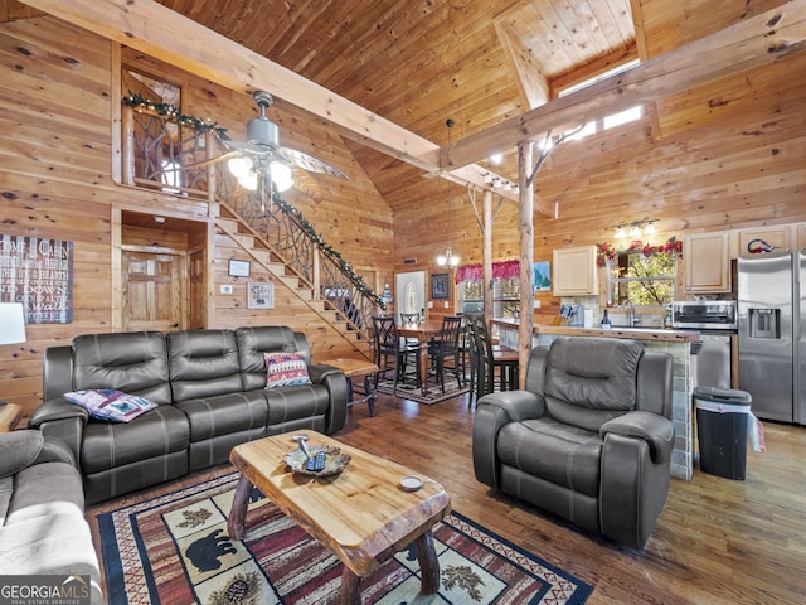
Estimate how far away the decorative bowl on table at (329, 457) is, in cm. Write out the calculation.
Endpoints: (284, 460), (351, 460)
Real size ≈ 34.0 cm
Size in pixels = 351 − 284 = 67 px
Focal length ≈ 360 px
Depth = focal length × real size ÷ size in pixels = 360 × 34.0 ÷ 67 = 182.7 cm
